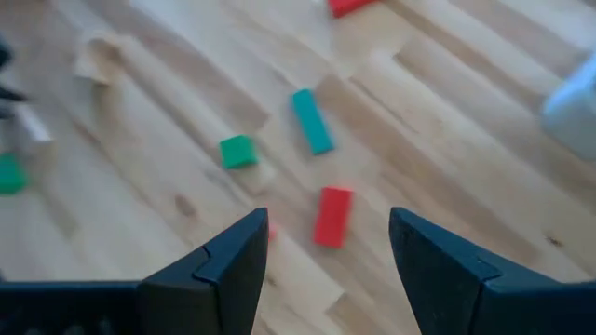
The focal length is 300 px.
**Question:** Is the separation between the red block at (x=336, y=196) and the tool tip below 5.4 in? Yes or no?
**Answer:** No

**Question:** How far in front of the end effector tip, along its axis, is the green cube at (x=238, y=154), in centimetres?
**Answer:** 21.8 cm

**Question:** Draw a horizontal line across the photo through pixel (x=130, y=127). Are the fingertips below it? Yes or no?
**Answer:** Yes

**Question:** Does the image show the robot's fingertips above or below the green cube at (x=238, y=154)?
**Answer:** Below

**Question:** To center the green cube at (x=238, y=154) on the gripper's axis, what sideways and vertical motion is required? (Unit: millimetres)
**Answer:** 82 mm to the left / 46 mm down

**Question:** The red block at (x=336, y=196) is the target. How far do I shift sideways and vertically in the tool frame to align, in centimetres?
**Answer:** 2.5 cm to the right / 8.7 cm down

